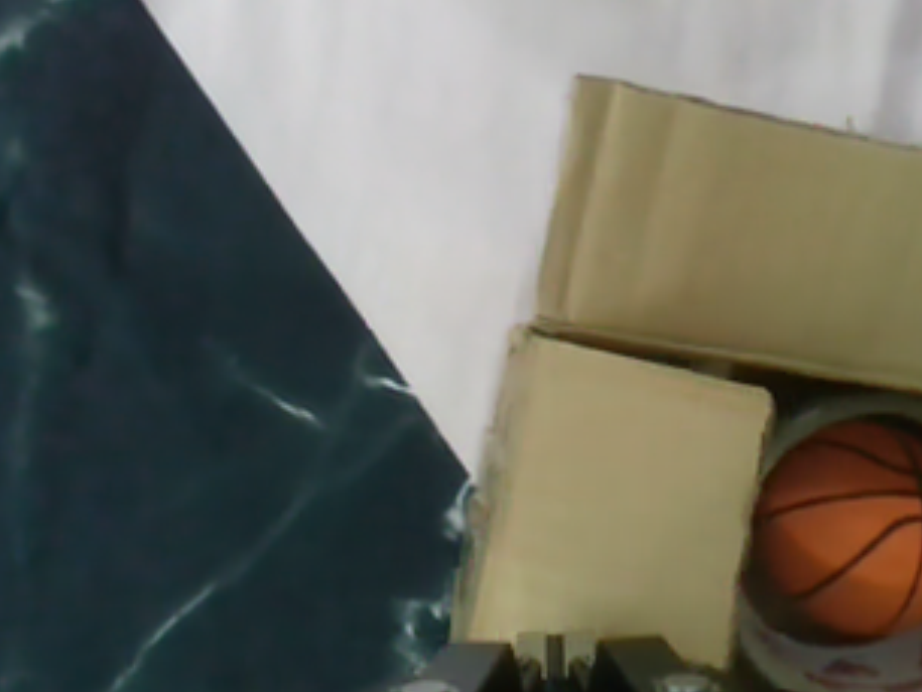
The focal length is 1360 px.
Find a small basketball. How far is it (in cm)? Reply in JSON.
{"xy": [863, 524], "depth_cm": 36.6}
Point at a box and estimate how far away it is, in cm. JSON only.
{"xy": [769, 246], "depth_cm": 26.5}
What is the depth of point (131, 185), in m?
0.411
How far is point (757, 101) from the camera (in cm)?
42.4
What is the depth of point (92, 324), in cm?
41.1
